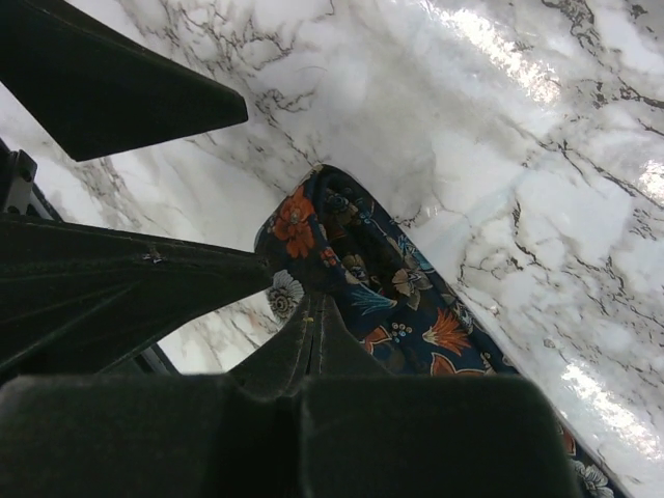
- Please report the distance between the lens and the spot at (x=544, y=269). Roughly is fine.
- 0.17 m
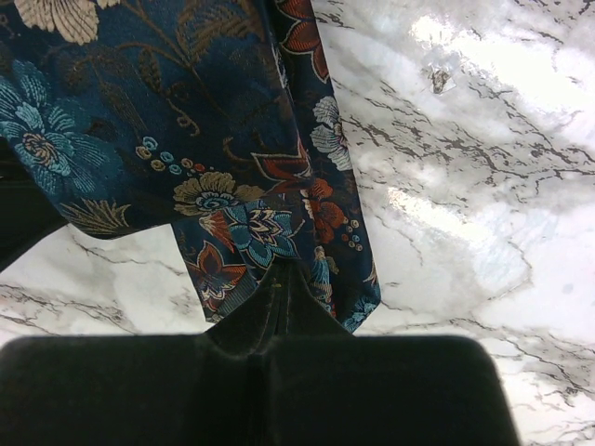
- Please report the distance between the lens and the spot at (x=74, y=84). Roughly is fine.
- 0.07 m
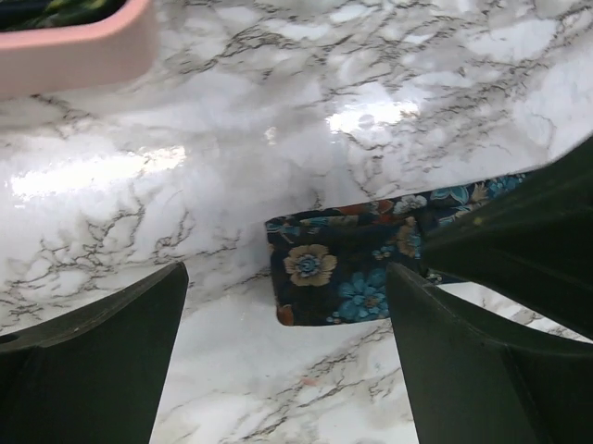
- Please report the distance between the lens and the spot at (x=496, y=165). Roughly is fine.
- 0.26 m
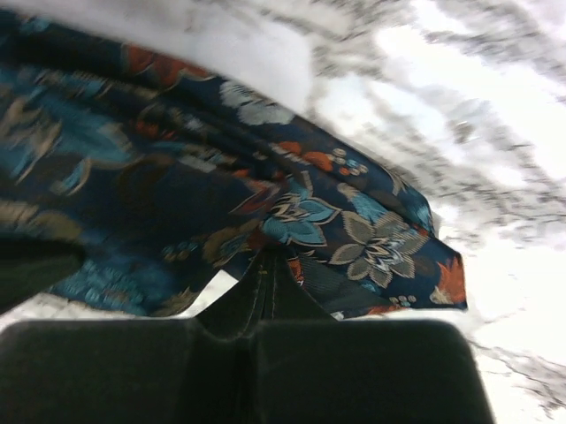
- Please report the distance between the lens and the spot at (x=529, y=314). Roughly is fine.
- 0.15 m
